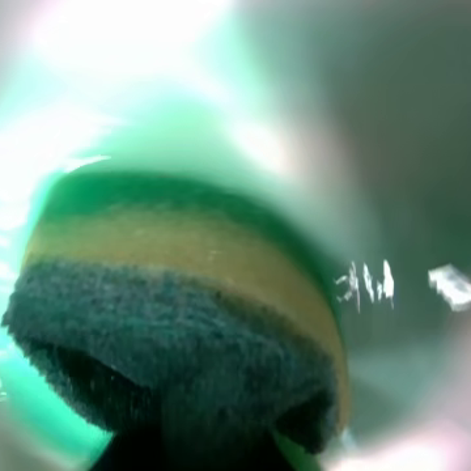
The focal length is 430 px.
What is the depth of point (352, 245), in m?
0.083
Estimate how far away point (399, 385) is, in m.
0.101
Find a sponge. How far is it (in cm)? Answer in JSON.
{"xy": [170, 321], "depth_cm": 7.3}
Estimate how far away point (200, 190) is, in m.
0.079
